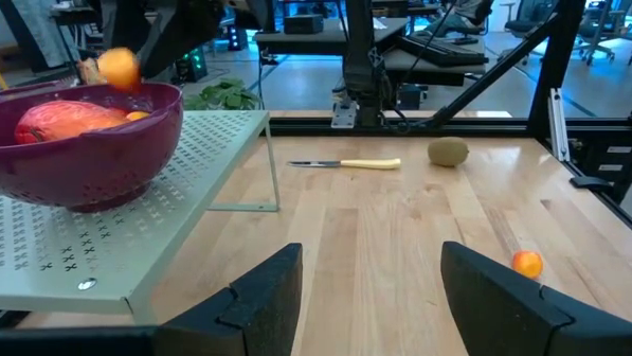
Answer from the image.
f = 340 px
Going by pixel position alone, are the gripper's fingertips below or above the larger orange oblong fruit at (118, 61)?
below

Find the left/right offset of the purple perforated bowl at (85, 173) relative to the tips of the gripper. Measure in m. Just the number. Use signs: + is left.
0.168

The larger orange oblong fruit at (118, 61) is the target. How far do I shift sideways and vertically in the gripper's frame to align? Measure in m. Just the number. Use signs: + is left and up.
[0.187, 0.062]

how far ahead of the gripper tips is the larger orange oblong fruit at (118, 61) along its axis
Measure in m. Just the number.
0.193

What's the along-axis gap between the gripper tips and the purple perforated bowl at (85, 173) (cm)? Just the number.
10.6

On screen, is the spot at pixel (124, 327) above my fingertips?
no

